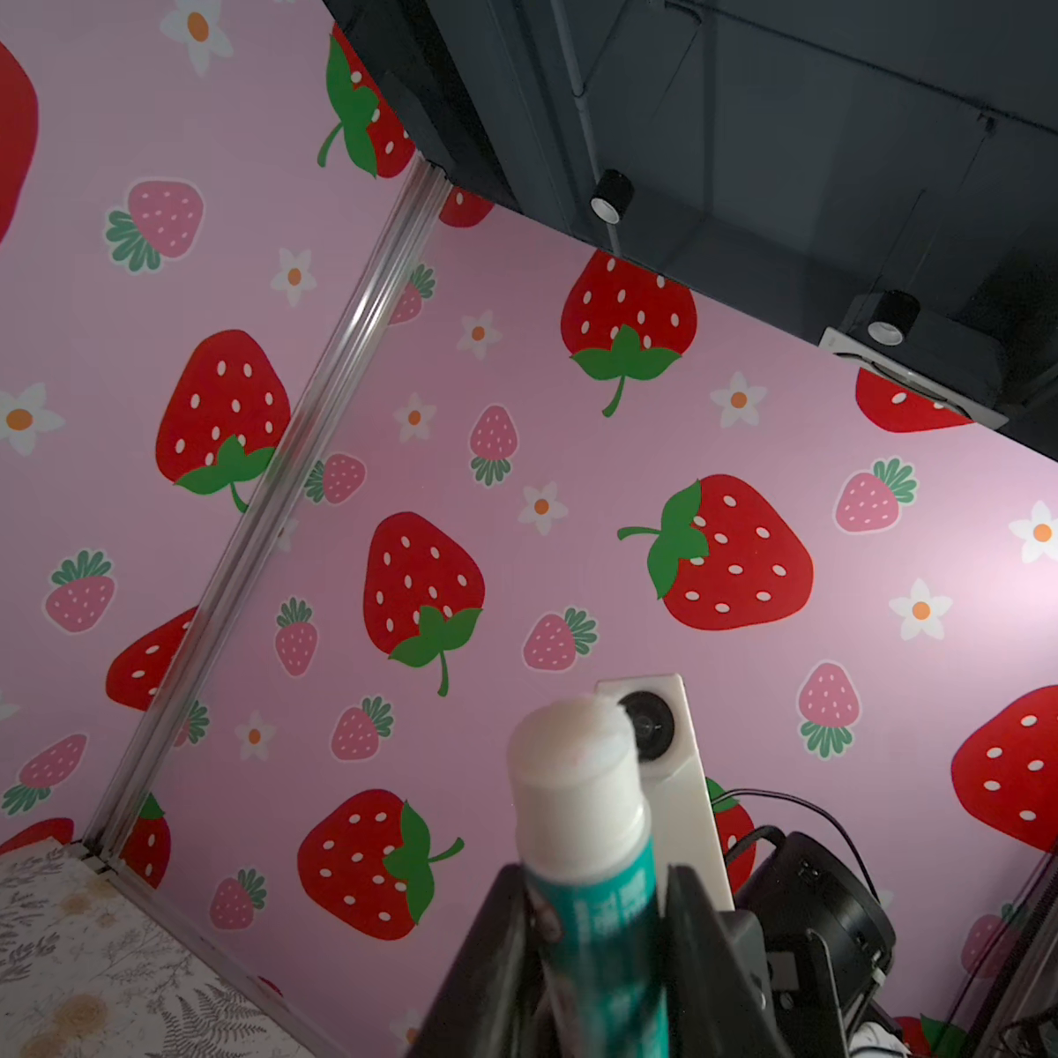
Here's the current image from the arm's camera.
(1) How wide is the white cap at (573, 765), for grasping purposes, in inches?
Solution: 0.6
